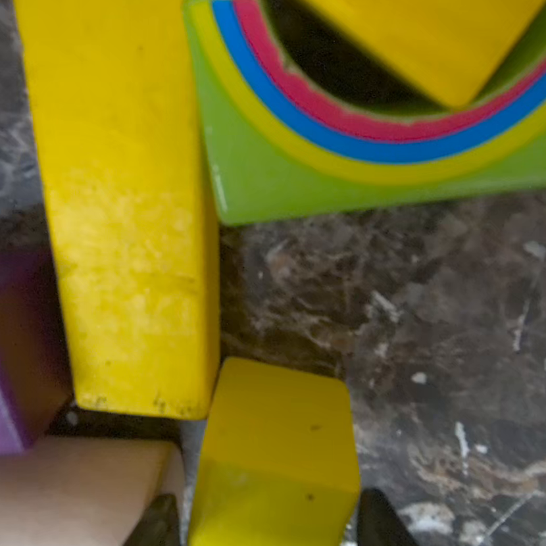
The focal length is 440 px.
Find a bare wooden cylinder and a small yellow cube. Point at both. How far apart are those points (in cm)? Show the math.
Bare wooden cylinder: at (27, 514), depth ≈ 9.5 cm
Small yellow cube: at (273, 419), depth ≈ 9.1 cm
Difference in the image plane ≈ 5.7 cm
Depth difference = 9.5 - 9.1 = 0.4 cm
Distance = √(difference in the image plane² + depth difference²) = √(5.7² + 0.4²) = 5.7 cm
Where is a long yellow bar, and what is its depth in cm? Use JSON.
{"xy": [124, 145], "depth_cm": 7.4}
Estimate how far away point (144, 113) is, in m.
0.072
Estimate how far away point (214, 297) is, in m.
0.091
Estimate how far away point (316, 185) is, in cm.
6.1
